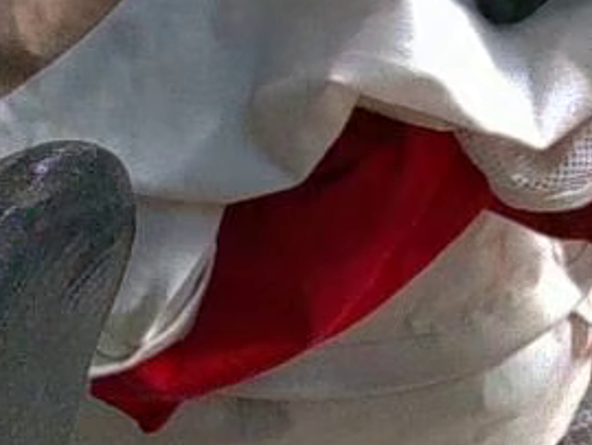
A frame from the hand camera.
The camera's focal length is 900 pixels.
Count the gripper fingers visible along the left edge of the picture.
one finger
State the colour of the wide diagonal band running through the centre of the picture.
dark red
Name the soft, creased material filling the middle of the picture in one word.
fabric
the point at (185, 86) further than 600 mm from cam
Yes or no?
No.
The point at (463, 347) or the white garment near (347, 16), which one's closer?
The white garment near (347, 16).
